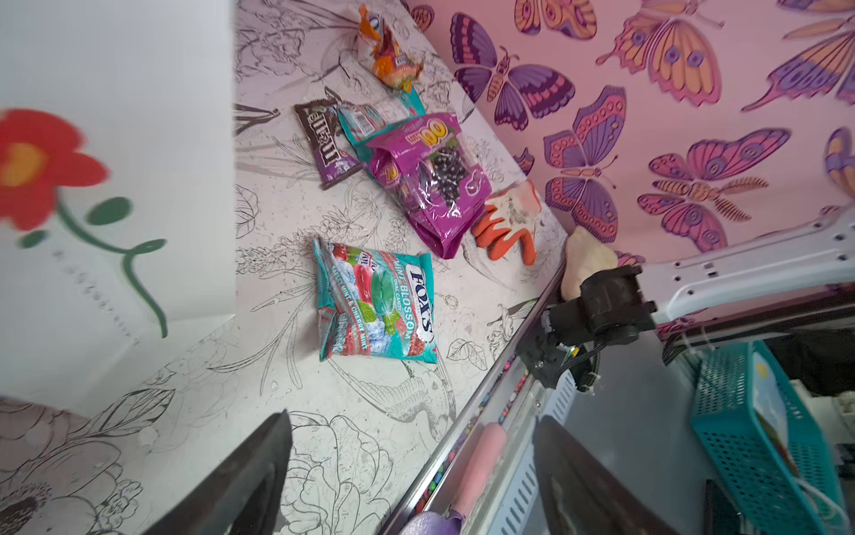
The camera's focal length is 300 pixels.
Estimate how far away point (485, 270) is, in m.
0.478
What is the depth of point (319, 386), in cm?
29.2
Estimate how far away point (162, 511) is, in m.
0.209
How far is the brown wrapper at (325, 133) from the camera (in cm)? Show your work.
Physical span ≈ 10.9 cm
Opposite edges: (314, 100), (342, 179)
Span in the image = √((342 - 314)² + (179 - 100)²) = 84 px
Depth = focal length · physical span / span in the image = 300 · 10.9 / 84 = 38.9 cm
